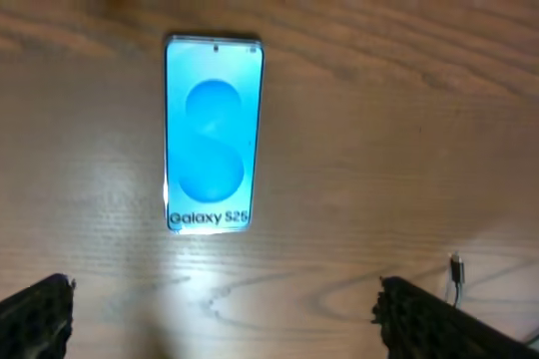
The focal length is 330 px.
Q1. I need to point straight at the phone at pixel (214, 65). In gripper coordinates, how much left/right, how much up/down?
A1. left 0.6 centimeters and up 4.5 centimeters

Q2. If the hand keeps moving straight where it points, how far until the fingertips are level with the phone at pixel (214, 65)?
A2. around 16.3 centimeters

